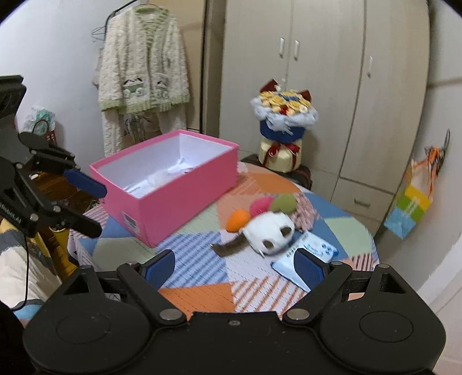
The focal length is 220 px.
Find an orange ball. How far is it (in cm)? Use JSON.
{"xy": [238, 219], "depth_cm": 40.1}
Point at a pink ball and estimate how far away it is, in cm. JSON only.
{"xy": [261, 206], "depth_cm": 41.6}
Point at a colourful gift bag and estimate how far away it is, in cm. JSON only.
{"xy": [410, 208], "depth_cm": 53.2}
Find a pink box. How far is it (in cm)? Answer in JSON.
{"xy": [185, 208], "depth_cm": 40.3}
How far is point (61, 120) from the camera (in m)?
1.076
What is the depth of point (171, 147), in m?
0.573
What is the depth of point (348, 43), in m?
0.663
